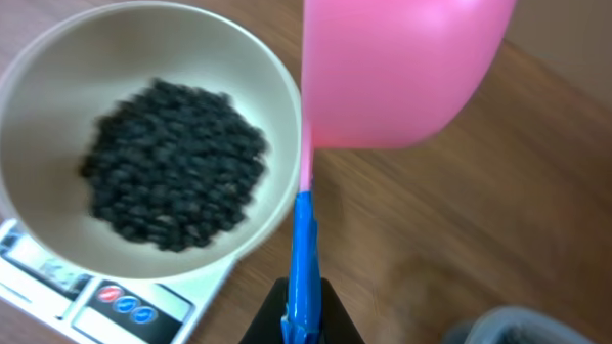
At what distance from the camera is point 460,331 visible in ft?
0.919

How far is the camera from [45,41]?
18.4cm

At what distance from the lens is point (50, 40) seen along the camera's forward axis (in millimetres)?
185

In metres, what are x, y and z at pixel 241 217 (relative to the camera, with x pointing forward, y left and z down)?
(0.233, 0.046, 0.032)

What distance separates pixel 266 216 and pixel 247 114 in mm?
92

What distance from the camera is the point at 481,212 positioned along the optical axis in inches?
12.99

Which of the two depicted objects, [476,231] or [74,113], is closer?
[74,113]

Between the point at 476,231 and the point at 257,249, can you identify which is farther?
the point at 476,231

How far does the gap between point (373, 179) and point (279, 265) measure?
11.7cm

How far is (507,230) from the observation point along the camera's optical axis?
33.1 cm

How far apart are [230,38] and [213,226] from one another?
0.415 feet

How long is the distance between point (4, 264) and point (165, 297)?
11.2cm

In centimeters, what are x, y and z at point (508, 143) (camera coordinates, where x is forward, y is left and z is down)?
(35.6, -21.7, -3.0)

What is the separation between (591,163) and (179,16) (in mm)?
441

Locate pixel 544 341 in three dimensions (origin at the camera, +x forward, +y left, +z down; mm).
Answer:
(254, -184, 130)

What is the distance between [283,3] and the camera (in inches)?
13.48

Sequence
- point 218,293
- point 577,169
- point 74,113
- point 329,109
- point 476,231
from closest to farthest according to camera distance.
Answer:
point 329,109
point 74,113
point 218,293
point 476,231
point 577,169

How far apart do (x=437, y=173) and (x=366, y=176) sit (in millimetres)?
75

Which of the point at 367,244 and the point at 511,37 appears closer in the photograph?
the point at 367,244

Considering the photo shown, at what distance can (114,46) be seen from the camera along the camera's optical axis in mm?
213

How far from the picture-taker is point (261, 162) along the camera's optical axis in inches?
9.84

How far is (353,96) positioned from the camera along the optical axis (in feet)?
0.283

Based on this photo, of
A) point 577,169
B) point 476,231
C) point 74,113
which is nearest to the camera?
point 74,113
